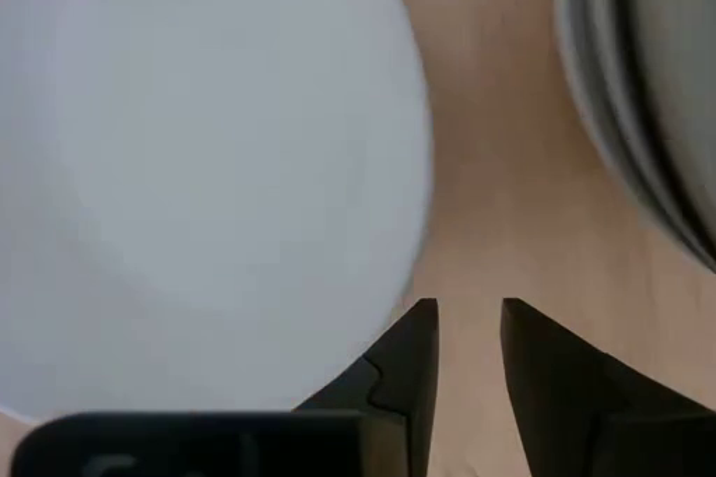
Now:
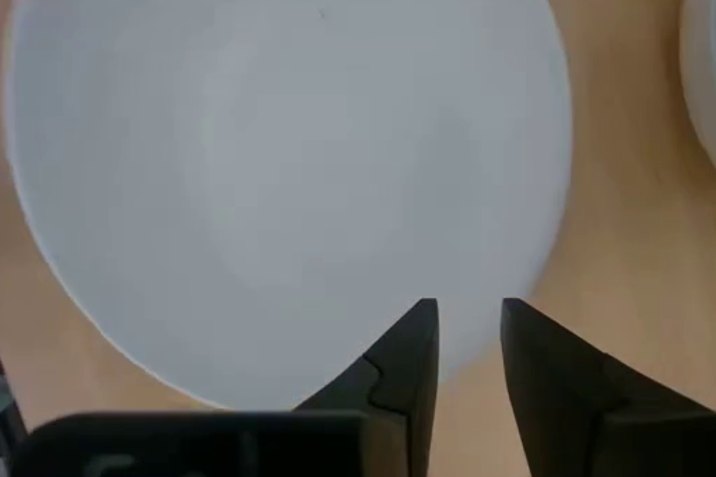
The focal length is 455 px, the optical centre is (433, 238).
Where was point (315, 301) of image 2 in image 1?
[201, 303]
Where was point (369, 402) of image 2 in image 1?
on the gripper
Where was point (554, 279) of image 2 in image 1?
[451, 268]
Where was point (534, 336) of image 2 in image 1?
on the gripper
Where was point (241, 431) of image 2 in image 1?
on the gripper
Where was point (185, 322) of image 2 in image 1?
[55, 335]
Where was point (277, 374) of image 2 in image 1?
[163, 383]
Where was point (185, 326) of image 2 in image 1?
[55, 339]
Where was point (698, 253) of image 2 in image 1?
[596, 237]
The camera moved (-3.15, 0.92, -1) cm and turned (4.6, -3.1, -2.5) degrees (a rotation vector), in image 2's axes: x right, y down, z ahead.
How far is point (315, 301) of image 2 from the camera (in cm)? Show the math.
In image 1: (201, 303)
Lens distortion: small
Without the rotation = (201, 303) rotated by (-4.6, 3.1, 2.5) degrees = (225, 329)
Parallax in x = 225 - 315 = -90 px
Pixels from centre = 225 - 433 = -208 px
Depth = (focal length * move right - pixels from centre * move ahead) / parallax = (455 * (-3.15) - (-208) * (-1)) / (-90) = (-1433.25 - 208) / (-90) = -1641.25 / (-90) = 18.2 cm
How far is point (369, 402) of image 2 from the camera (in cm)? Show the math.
In image 1: it moves with the camera, so can't triangulate
Estimated depth ~ 6.0 cm
